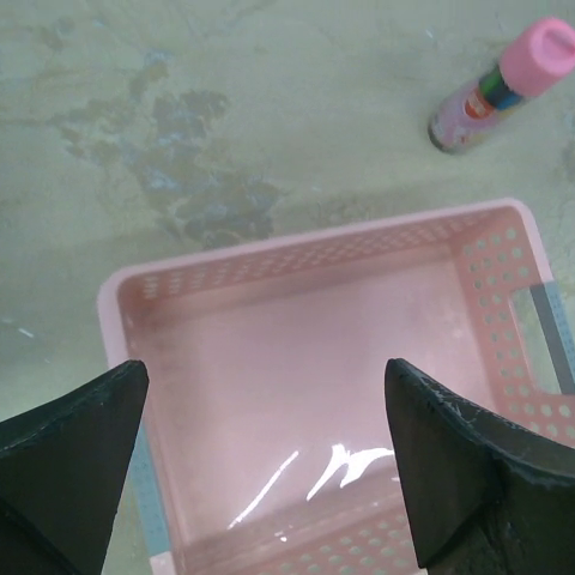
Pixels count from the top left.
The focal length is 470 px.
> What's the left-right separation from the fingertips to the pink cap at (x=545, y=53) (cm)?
Approximately 18.0 centimetres to the right.
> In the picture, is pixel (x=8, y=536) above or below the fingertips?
In the picture, pixel (x=8, y=536) is below the fingertips.
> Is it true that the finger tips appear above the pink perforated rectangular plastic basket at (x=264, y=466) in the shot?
Yes.
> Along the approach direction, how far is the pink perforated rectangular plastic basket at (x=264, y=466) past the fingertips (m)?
Close to 0.050 metres.
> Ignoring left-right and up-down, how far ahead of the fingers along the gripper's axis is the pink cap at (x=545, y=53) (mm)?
Looks like 241 millimetres.
